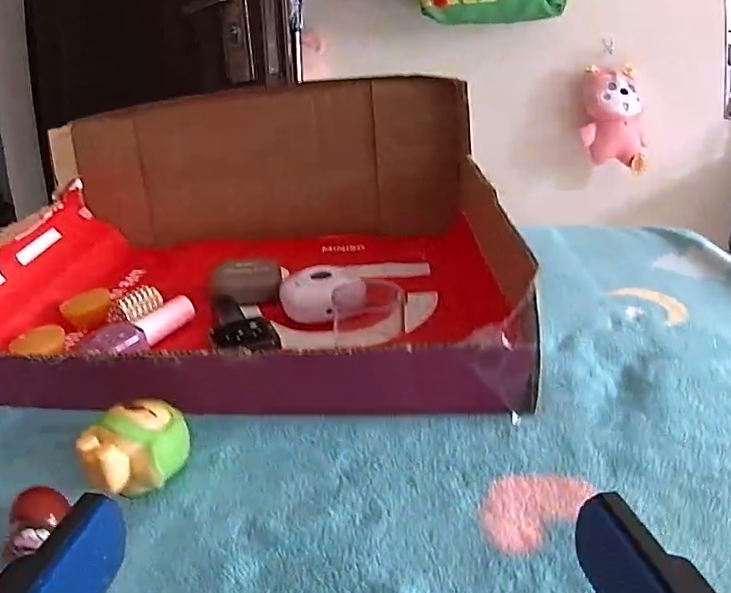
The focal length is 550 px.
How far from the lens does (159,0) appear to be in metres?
0.96

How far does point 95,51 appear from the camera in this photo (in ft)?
3.56

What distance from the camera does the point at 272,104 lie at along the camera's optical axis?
0.43m

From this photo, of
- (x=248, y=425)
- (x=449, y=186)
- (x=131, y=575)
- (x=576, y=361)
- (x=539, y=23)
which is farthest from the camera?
(x=539, y=23)

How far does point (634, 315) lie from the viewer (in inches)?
12.88

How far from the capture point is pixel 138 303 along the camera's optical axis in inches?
12.33

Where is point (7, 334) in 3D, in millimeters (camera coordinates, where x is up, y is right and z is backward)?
(-21, -241, -312)

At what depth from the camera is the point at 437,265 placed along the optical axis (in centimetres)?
40.6

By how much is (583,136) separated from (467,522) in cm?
115.9

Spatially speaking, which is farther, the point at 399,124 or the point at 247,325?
the point at 399,124

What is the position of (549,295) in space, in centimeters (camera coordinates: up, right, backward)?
(0.2, 12.7, -36.3)

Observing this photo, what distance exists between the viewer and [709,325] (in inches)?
12.19

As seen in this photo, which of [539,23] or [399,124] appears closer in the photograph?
[399,124]

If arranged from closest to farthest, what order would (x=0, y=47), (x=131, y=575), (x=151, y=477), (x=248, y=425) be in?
1. (x=131, y=575)
2. (x=151, y=477)
3. (x=248, y=425)
4. (x=0, y=47)

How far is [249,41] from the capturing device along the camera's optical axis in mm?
914

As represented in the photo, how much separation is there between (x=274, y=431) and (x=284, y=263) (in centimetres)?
21.2

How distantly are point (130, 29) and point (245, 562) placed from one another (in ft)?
3.89

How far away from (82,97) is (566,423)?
133.2cm

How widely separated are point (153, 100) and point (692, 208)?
1319 millimetres

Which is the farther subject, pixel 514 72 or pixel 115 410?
pixel 514 72

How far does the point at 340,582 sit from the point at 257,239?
0.36 m

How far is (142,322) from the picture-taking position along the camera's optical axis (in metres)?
0.30

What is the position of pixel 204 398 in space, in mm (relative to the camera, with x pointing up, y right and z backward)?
(-47, -74, -241)
